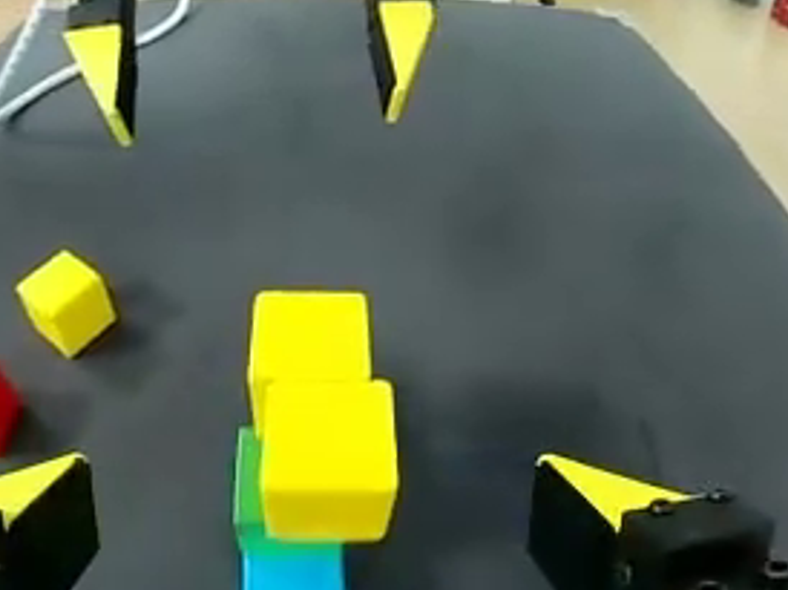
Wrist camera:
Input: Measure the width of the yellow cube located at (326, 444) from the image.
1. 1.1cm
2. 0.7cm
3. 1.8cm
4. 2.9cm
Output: 4
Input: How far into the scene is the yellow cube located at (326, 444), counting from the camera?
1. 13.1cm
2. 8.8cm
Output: 1
